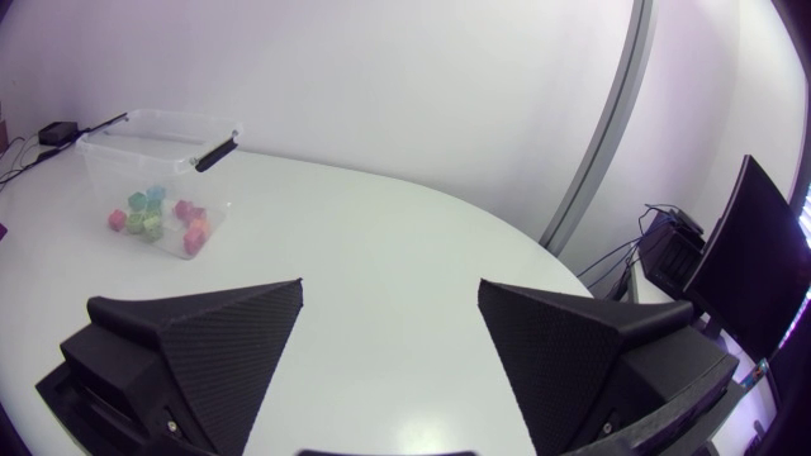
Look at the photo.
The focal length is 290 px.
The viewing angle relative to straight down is 58 degrees.
